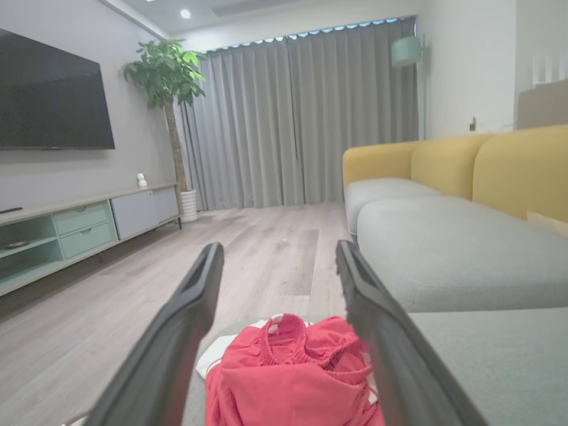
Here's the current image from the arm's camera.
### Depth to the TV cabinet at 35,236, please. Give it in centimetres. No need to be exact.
168cm

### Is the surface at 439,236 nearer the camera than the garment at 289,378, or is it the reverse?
the garment at 289,378

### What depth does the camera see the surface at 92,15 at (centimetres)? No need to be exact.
251cm

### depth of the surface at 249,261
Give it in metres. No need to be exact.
1.93m

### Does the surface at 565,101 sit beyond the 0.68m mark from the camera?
yep

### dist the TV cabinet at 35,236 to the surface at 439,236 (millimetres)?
2155mm

